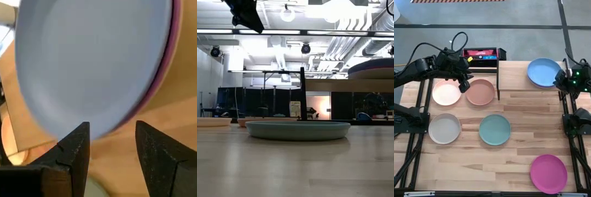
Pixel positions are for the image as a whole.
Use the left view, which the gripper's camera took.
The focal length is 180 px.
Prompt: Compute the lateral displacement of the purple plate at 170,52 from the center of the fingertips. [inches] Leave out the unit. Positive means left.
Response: -1.4

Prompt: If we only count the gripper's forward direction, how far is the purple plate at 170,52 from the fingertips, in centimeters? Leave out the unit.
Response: 1.9

